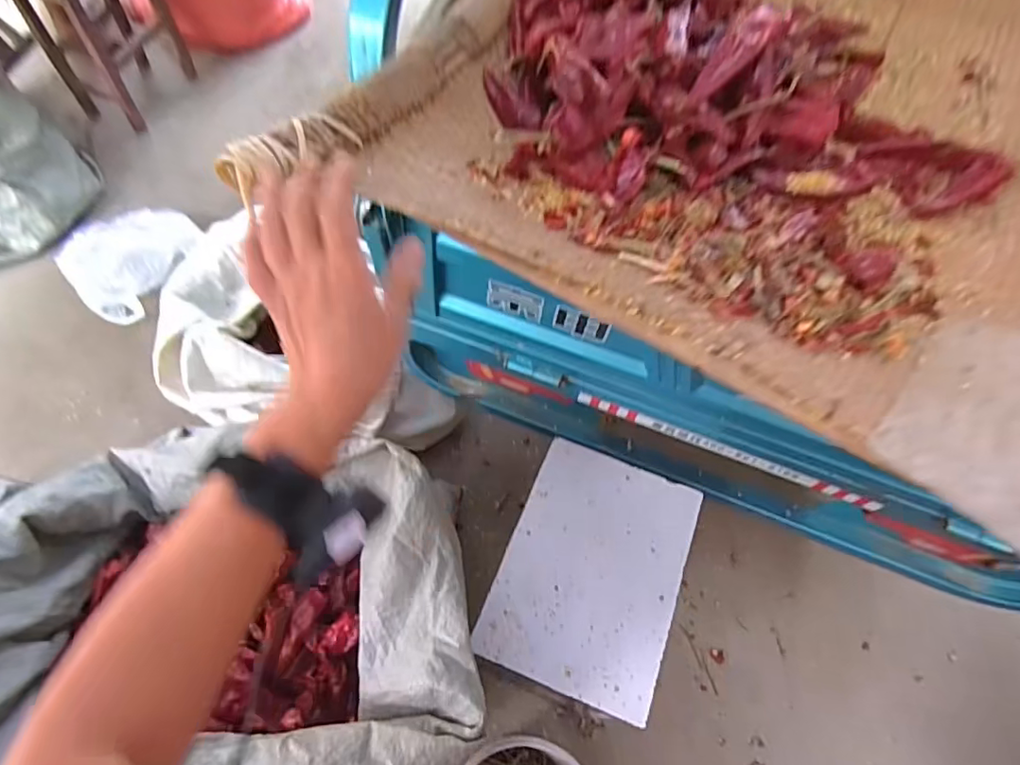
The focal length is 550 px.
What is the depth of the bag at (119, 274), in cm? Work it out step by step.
Edges: (174, 210), (98, 317)
True size: about 37.2 cm
Size in pixels = sqrt((174 - 98)^2 + (317 - 210)^2) = 131 px
Depth = focal length * true size / size in pixels = 550 * 37.2 / 131 = 156.2 cm
